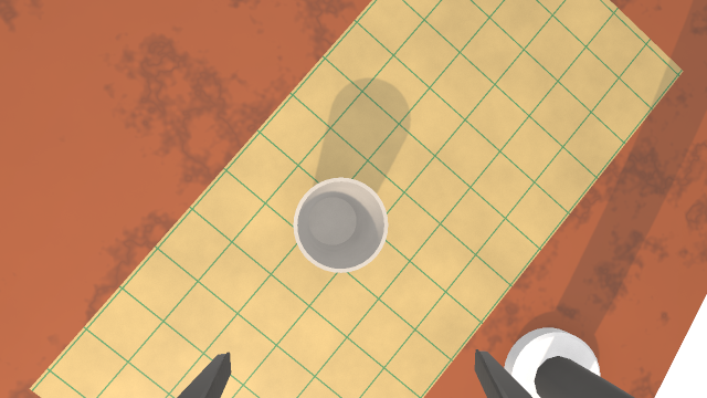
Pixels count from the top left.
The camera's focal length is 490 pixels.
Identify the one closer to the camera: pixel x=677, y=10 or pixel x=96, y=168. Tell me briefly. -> Pixel x=96, y=168, by the look of it.
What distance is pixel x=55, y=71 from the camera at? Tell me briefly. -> About 43.2 cm.
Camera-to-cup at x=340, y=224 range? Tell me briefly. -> Roughly 45.7 cm.
